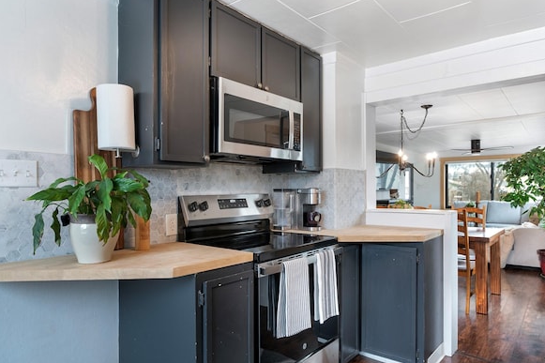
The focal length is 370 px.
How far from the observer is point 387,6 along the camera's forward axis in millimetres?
2074

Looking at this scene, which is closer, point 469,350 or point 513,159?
point 469,350

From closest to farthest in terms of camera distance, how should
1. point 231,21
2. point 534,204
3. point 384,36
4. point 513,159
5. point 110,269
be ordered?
point 110,269 → point 231,21 → point 384,36 → point 513,159 → point 534,204

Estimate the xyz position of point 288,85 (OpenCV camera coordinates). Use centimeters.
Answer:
(11, -62, 245)

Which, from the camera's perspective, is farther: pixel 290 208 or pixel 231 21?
pixel 290 208

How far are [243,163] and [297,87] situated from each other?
0.63 m

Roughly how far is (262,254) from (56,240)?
85 centimetres

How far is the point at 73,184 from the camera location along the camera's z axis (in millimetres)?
1770

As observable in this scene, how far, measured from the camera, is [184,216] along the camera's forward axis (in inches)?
84.0

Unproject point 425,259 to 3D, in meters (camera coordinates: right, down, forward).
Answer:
(0.97, 0.50, 2.34)

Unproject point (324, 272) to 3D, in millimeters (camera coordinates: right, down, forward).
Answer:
(296, 521, 2120)

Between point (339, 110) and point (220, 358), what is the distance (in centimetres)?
192

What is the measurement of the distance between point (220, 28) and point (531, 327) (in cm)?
336

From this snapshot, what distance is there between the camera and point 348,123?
291 centimetres

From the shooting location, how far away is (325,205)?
276 cm

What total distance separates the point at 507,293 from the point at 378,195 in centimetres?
319

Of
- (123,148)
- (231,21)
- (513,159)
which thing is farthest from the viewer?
(513,159)

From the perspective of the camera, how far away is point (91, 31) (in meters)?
1.83

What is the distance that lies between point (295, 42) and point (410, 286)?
1770 millimetres

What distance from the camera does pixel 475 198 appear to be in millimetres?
8631

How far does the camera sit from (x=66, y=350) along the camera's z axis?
66.6 inches

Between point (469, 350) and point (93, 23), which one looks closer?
point (93, 23)

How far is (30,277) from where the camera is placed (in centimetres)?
131
